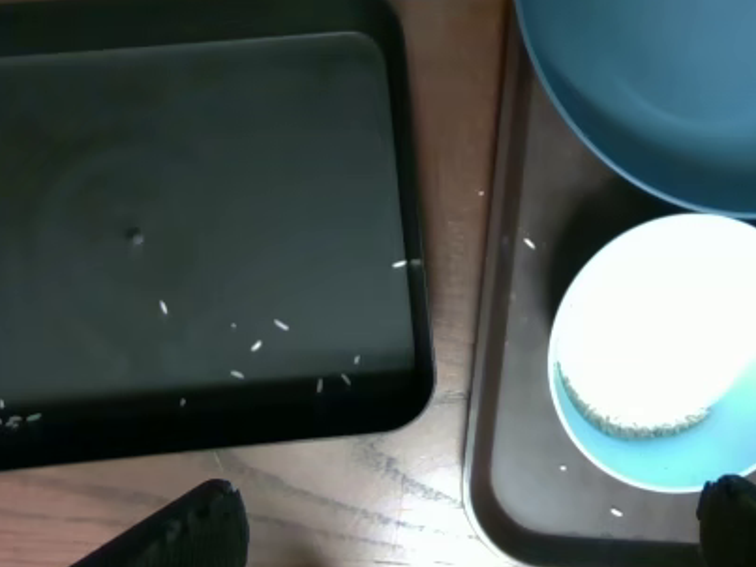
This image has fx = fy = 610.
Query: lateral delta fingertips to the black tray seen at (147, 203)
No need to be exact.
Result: From here, 15 cm to the left.
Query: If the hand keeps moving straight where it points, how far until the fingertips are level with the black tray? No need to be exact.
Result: That'd be 20 cm.
